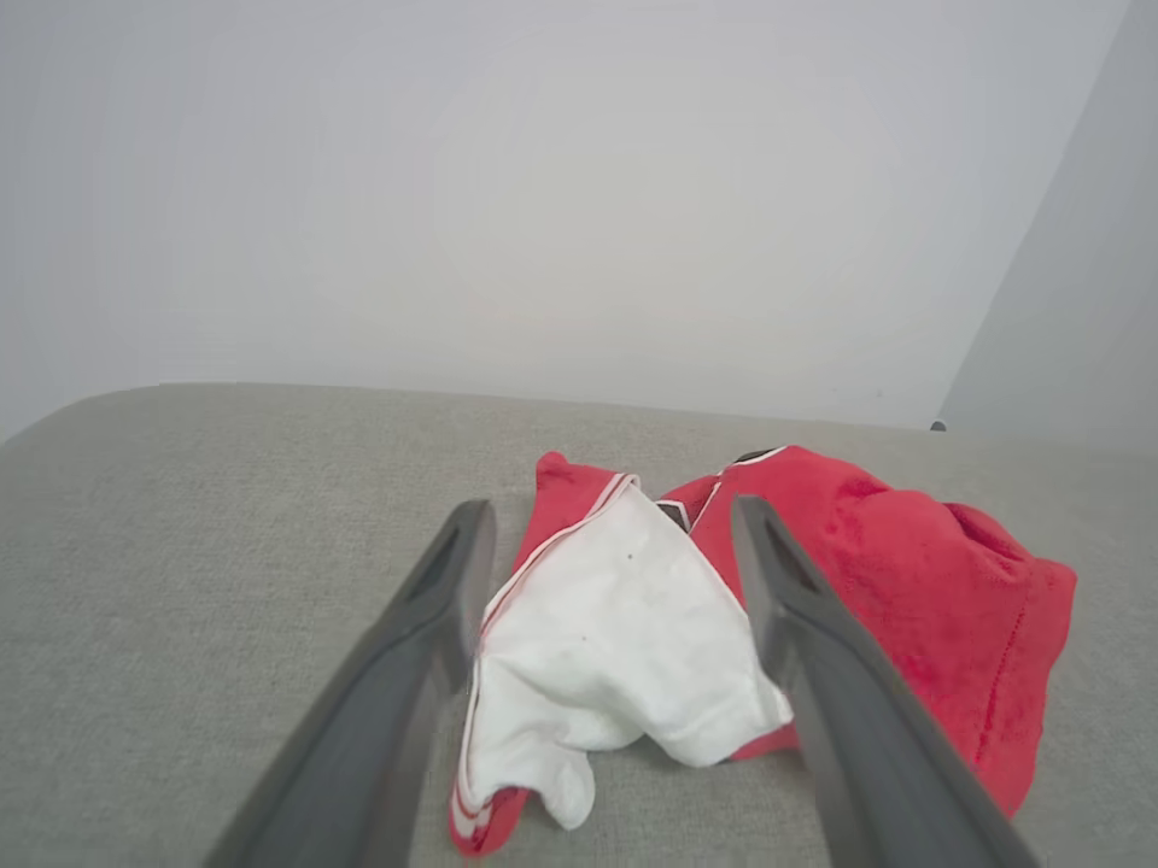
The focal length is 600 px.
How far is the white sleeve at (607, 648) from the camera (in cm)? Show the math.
True size ≈ 9.8 cm
Edges: (466, 718), (727, 589)
Size in pixels = sqrt((727 - 466)^2 + (718 - 589)^2) = 291 px
Depth = focal length * true size / size in pixels = 600 * 9.8 / 291 = 20.2 cm
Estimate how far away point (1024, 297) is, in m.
0.749
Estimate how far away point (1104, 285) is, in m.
0.754
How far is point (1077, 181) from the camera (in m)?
0.671
